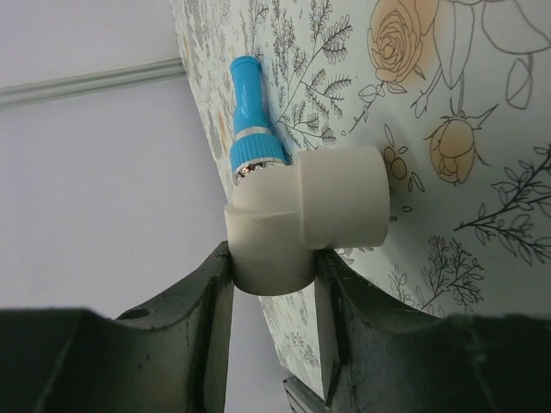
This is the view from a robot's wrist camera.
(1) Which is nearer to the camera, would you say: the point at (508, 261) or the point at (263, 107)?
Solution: the point at (508, 261)
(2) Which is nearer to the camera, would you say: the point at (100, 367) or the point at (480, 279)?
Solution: the point at (100, 367)
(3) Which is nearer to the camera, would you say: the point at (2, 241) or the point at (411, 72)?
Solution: the point at (411, 72)
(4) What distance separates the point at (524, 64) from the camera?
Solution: approximately 2.7 in
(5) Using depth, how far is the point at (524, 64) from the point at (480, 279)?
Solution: approximately 2.3 in
